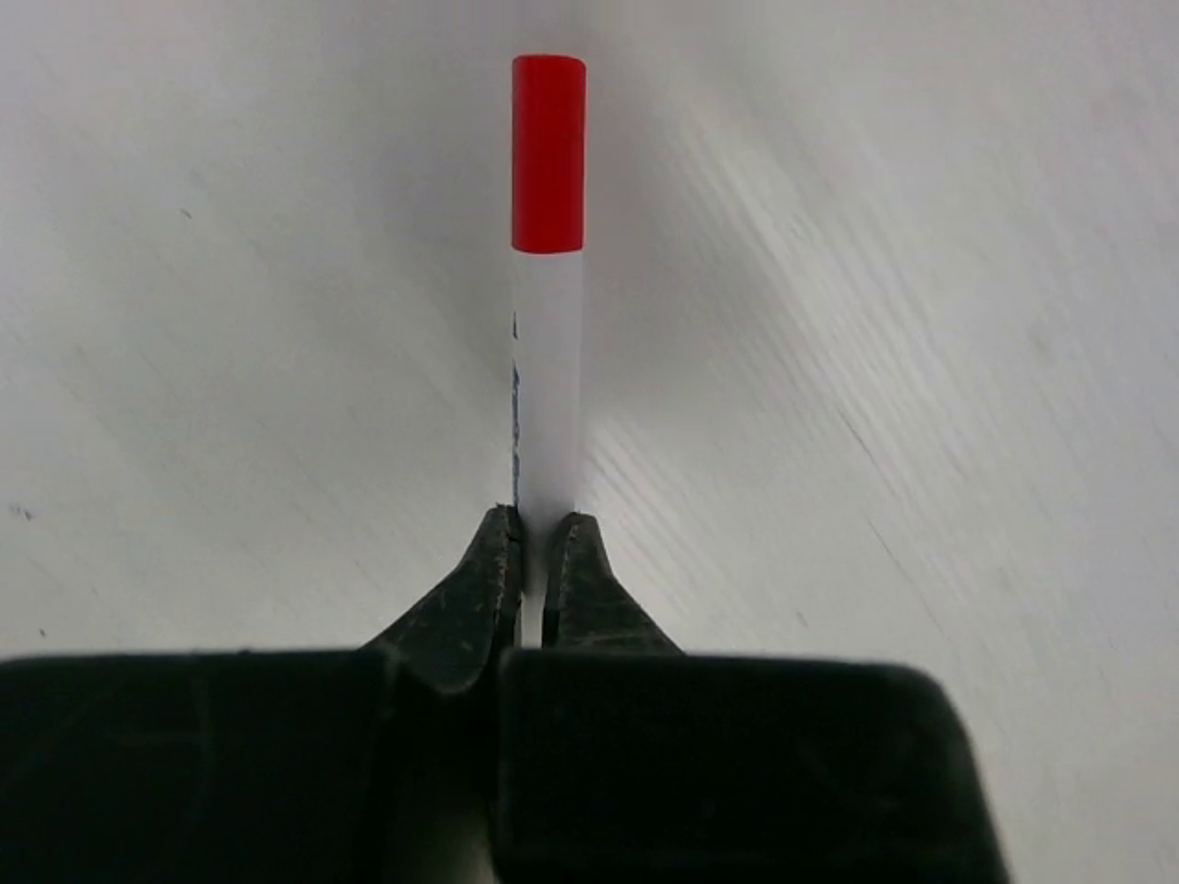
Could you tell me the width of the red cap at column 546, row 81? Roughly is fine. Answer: 11 millimeters
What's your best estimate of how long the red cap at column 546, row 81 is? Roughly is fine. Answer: 29 millimeters
